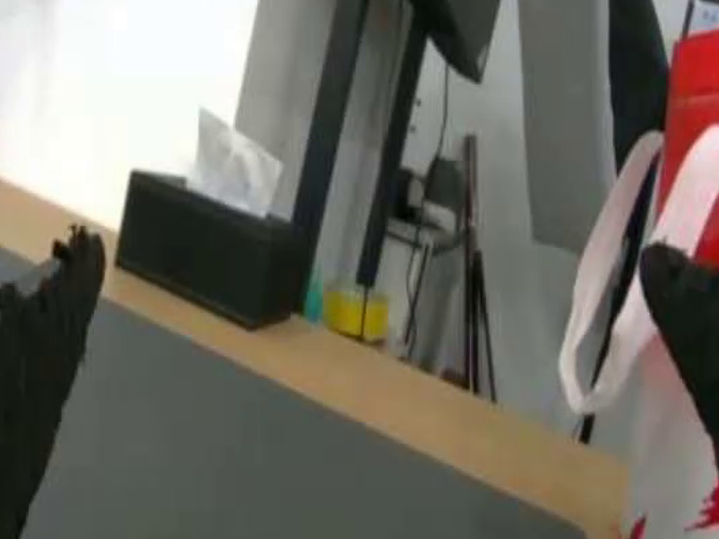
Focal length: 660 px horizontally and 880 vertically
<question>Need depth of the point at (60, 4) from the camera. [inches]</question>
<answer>approx. 40.1 in</answer>
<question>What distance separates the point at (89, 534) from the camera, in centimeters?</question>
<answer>approx. 35.7 cm</answer>
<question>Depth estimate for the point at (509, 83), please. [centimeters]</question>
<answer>approx. 294.2 cm</answer>
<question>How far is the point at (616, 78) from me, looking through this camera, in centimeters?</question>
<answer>approx. 173.2 cm</answer>
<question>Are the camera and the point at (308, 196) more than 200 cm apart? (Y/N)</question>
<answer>N</answer>
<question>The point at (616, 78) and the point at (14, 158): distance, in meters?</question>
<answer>approx. 1.426 m</answer>
